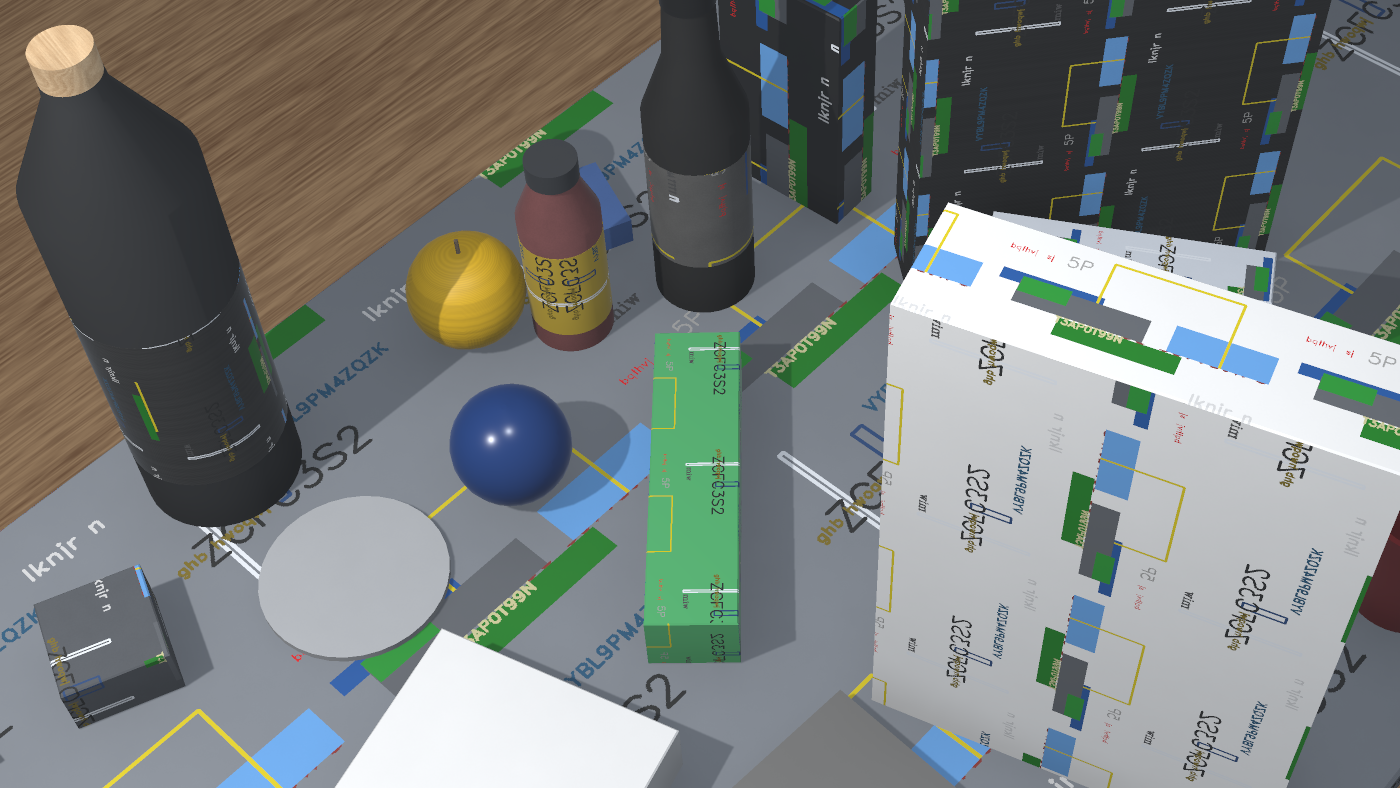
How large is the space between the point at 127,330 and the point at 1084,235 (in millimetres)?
507

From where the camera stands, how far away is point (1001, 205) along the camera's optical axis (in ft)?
3.598

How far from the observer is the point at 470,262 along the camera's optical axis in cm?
111.4

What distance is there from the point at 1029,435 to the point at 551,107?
4.927 ft

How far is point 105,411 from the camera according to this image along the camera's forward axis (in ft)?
6.452

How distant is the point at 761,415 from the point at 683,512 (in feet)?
0.357

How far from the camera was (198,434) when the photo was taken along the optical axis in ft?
3.352

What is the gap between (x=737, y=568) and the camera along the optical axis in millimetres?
1007

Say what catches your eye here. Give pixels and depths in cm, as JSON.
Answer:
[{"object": "bottle", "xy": [154, 288], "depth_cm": 93.6}, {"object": "coaster", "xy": [354, 578], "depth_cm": 105.6}]

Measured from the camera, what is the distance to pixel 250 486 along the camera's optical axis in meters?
1.070

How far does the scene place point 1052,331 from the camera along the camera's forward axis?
0.746 metres

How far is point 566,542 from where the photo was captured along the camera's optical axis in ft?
3.506

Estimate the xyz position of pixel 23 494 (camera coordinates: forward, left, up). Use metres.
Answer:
(1.907, 0.657, -0.098)

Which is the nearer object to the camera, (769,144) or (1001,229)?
(1001,229)

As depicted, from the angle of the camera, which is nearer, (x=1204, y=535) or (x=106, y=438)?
(x=1204, y=535)

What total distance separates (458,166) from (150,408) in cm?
118.5

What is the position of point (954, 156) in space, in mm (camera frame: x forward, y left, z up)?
(1061, -138, 128)

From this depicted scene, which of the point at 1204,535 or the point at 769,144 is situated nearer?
the point at 1204,535
